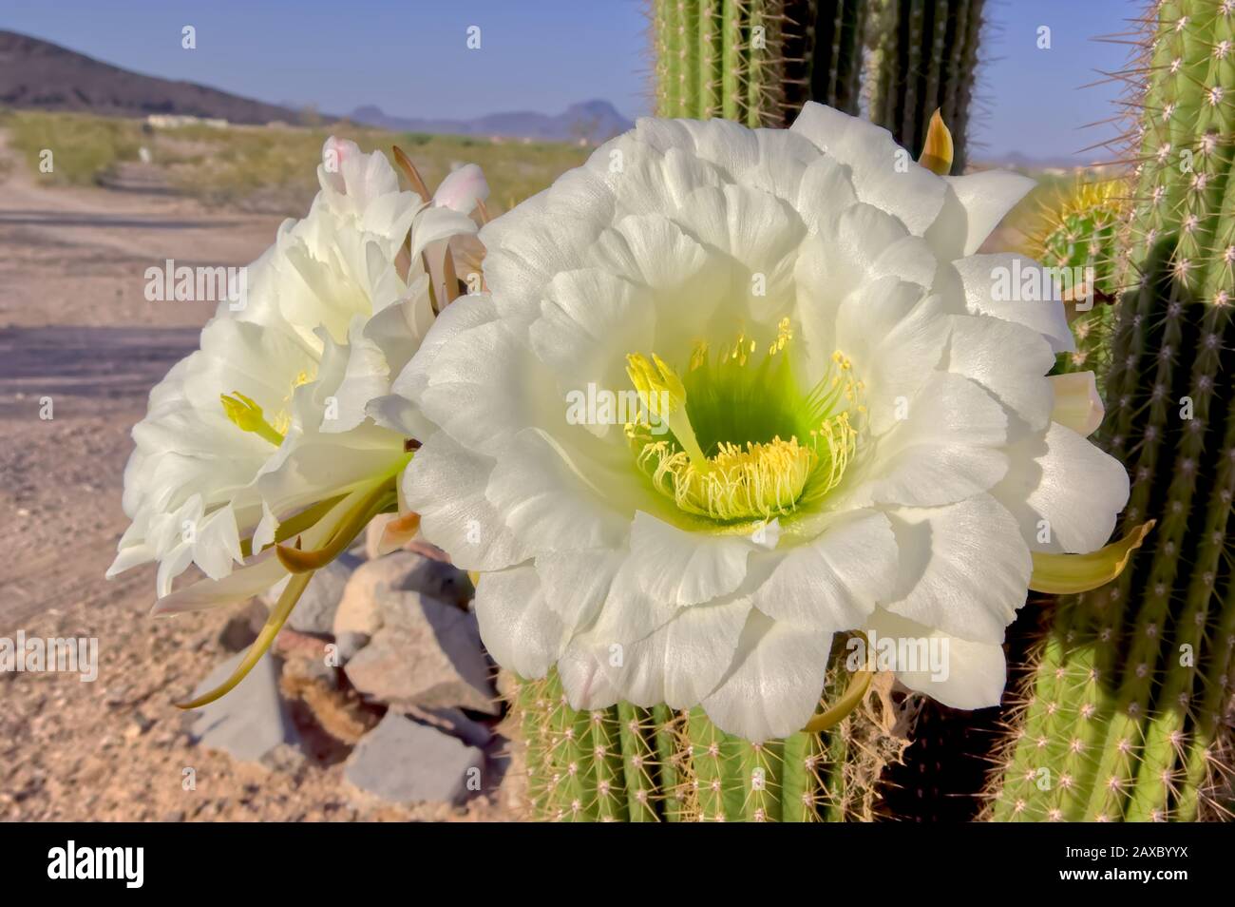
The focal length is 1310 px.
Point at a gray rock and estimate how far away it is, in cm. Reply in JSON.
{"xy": [424, 656], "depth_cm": 80.4}
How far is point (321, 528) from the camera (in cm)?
28.1
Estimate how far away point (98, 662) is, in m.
0.83
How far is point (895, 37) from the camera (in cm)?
65.7
